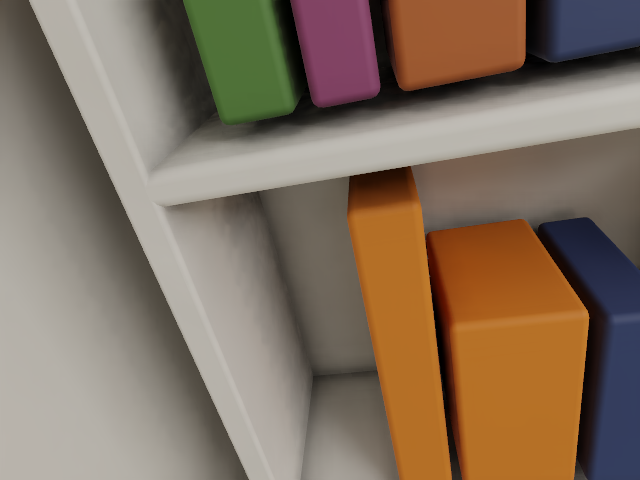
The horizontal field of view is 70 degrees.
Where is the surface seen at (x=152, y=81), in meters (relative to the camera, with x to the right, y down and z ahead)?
(-0.134, -0.127, 0.364)

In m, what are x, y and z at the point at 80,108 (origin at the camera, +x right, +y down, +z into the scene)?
(-0.165, -0.091, 0.314)

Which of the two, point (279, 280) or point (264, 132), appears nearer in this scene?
point (264, 132)

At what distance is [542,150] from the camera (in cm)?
55.1

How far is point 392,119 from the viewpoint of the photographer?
1.069ft

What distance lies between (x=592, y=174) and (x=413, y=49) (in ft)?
1.238

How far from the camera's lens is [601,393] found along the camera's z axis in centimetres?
44.6

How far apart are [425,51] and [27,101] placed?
0.389 meters

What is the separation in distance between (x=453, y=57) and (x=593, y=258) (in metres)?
0.300

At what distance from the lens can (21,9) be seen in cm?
46.0

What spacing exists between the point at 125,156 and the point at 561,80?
0.317 meters

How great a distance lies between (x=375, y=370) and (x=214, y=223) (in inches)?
17.01

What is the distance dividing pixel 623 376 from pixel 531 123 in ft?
0.951

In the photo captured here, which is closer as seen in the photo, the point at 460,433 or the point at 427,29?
the point at 427,29

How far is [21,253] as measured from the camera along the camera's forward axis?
1.369ft

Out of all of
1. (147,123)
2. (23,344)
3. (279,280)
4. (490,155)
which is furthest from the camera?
(279,280)

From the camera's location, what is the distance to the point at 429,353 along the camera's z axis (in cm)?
43.7

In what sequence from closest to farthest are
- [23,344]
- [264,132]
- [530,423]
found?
1. [264,132]
2. [23,344]
3. [530,423]

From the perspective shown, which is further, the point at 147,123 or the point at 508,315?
the point at 508,315

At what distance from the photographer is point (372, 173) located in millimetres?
433

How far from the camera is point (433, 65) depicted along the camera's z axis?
309mm

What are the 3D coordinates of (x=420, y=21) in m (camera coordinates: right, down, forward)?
(0.066, -0.143, 0.296)

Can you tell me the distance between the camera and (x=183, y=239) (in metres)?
0.379
